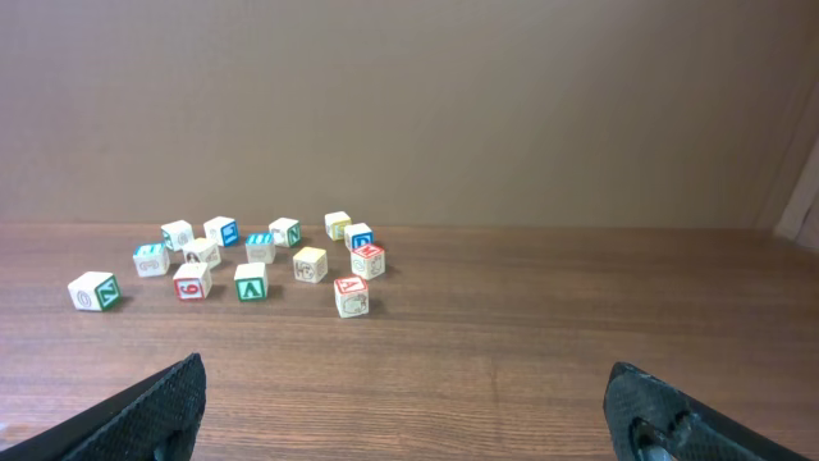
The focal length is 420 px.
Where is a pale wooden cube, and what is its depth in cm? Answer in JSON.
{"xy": [351, 286], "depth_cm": 43.2}
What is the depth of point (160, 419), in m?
0.078
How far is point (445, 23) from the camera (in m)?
0.524
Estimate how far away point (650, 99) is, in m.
0.558
